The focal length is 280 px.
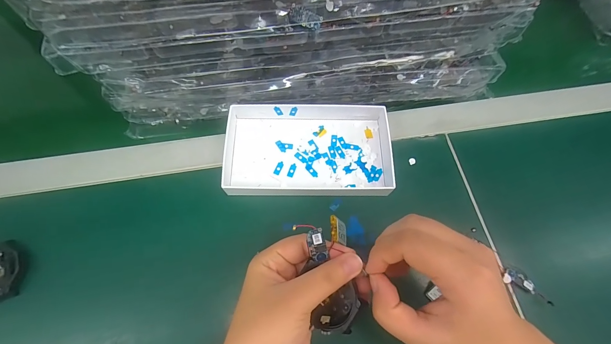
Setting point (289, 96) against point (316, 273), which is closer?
point (316, 273)

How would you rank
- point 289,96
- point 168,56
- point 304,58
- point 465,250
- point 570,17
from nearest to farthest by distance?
1. point 465,250
2. point 168,56
3. point 304,58
4. point 289,96
5. point 570,17

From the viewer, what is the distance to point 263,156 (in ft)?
1.041

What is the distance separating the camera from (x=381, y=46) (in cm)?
29.4

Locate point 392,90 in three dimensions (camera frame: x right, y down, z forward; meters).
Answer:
(0.105, -0.098, 0.340)

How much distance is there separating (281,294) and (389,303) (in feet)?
0.229

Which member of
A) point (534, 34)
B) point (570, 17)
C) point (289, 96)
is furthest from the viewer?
point (534, 34)

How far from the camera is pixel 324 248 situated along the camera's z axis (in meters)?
0.201

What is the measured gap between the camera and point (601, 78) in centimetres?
45.8

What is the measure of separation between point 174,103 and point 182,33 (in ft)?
0.313

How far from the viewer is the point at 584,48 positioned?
17.01 inches

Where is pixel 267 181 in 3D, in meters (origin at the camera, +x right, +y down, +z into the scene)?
(-0.042, 0.010, 0.306)

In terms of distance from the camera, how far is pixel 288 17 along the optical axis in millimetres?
235

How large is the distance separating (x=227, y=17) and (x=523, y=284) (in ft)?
1.193

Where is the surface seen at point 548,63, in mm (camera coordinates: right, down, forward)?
(429, -192, 497)

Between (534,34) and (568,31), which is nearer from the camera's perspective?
(568,31)

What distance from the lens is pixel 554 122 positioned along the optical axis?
0.422 m

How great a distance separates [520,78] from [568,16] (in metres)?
0.126

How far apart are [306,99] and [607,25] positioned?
1.445 feet

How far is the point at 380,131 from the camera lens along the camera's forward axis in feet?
1.088

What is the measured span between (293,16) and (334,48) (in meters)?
0.065

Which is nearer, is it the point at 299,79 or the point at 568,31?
the point at 299,79

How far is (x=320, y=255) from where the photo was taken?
0.204 m
